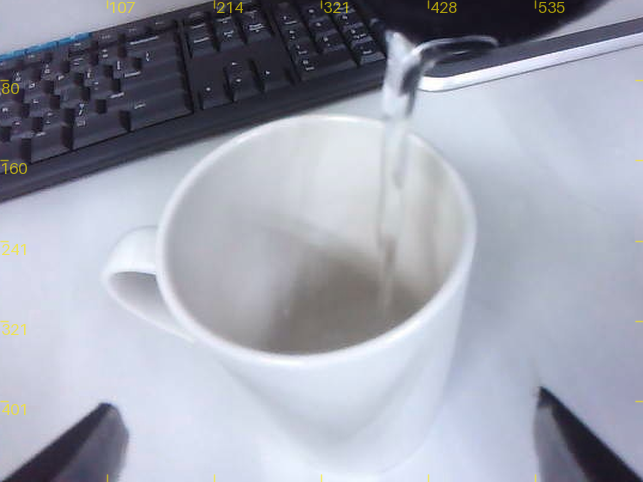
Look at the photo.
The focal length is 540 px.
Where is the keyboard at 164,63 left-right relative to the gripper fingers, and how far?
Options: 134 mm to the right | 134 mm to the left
134 mm to the left
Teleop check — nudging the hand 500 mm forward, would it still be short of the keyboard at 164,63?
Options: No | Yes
No
